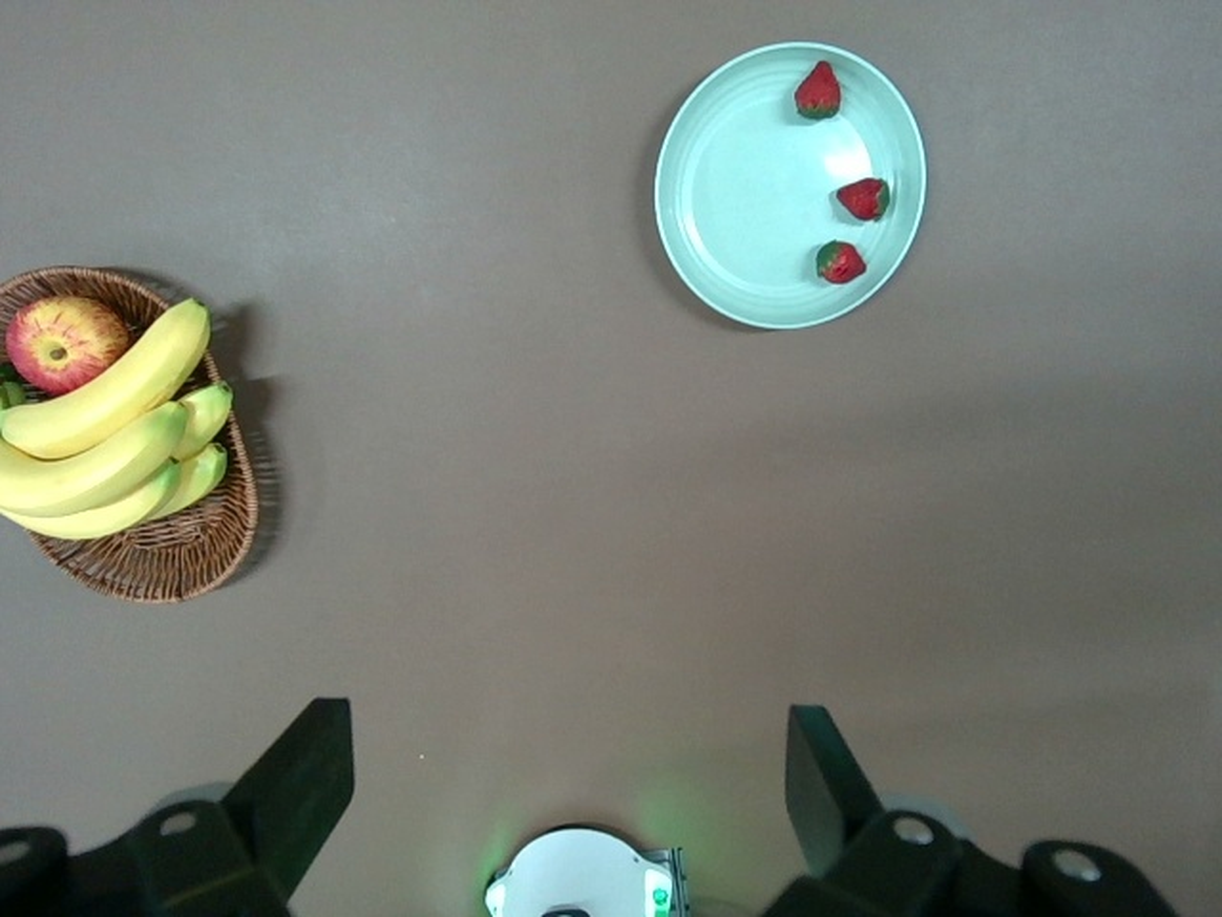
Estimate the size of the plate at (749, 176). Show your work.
Physical span: about 19.9 cm
Opposite edges: (790, 42), (790, 327)
Span in the image = 327 - 42 = 285 px
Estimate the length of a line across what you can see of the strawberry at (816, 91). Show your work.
Physical span: about 3.3 cm
Opposite edges: (812, 71), (823, 118)
Span in the image = sqrt((823 - 812)^2 + (118 - 71)^2) = 48 px
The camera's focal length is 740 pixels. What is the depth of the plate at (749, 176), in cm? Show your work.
Depth = focal length * physical span / span in the image = 740 * 19.9 / 285 = 51.7 cm
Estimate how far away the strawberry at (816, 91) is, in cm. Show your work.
Depth = focal length * physical span / span in the image = 740 * 3.3 / 48 = 50.9 cm
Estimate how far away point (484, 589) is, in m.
0.66
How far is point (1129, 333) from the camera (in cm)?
59.3
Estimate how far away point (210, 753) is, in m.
0.71
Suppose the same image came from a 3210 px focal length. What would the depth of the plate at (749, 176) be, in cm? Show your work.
Depth = focal length * physical span / span in the image = 3210 * 19.9 / 285 = 224.1 cm
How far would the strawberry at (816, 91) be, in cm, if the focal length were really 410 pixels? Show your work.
Depth = focal length * physical span / span in the image = 410 * 3.3 / 48 = 28.2 cm
